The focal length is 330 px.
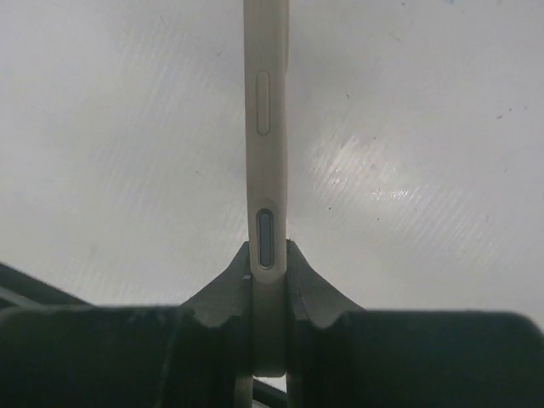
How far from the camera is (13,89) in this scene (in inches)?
8.45

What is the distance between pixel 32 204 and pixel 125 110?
0.10 metres

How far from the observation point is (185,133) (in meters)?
0.22

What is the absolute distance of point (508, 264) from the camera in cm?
23.9

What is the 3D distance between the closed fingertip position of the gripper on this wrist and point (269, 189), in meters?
0.06

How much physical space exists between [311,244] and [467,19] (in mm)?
171

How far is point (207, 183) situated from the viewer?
228 millimetres

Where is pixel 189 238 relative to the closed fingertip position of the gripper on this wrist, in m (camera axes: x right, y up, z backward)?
(-0.059, -0.004, -0.090)

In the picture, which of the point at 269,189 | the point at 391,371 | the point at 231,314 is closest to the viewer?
the point at 391,371

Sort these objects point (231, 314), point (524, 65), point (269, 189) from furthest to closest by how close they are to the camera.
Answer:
1. point (524, 65)
2. point (269, 189)
3. point (231, 314)

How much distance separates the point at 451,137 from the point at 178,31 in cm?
18.7

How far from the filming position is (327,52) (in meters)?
0.20

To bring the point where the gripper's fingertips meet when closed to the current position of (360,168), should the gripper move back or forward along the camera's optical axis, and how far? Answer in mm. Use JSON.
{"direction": "forward", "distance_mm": 74}

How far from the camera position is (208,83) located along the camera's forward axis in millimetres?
211

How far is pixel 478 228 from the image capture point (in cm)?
23.2

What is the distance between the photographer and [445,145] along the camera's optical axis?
0.22 meters

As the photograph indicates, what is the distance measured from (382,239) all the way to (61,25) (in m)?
0.25

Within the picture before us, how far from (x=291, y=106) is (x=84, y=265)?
0.19m

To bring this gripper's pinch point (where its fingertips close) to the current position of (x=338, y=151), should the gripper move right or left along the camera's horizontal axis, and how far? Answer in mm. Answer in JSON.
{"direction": "right", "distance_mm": 45}

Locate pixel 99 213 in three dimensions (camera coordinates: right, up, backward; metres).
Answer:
(-0.124, -0.004, -0.236)

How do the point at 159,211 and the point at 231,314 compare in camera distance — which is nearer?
the point at 231,314

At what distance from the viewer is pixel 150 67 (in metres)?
0.21

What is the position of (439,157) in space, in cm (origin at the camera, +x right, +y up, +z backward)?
(11.1, 3.4, -22.0)

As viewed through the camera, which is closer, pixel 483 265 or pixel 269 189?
pixel 269 189

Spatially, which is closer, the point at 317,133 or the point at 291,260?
the point at 291,260

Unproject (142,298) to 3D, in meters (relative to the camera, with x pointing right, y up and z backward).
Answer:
(-0.100, -0.069, -0.252)

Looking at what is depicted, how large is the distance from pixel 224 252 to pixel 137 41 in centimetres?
14.9
